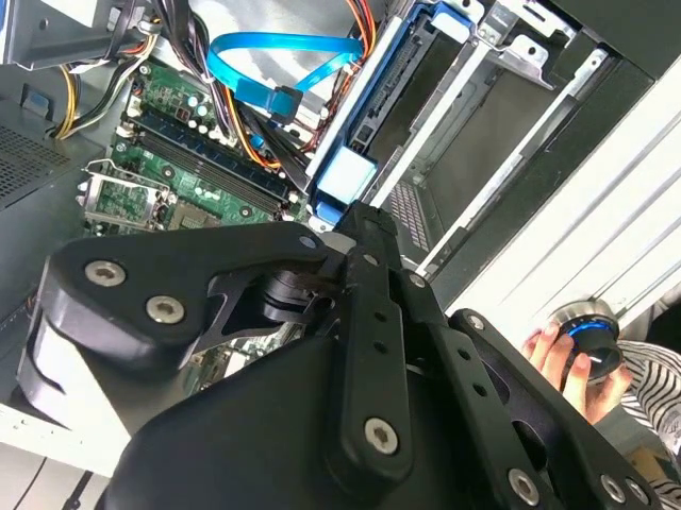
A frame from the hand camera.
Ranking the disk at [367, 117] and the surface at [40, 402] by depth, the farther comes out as the disk at [367, 117].
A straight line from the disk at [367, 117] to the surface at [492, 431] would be 6.5 inches long.
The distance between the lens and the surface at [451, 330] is 4.0 inches.
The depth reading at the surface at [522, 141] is 7.7 inches.
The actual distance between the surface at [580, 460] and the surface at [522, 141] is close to 5.9 inches.
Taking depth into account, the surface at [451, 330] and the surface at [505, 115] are 8.6 inches apart.
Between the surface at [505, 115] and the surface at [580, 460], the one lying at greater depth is the surface at [505, 115].
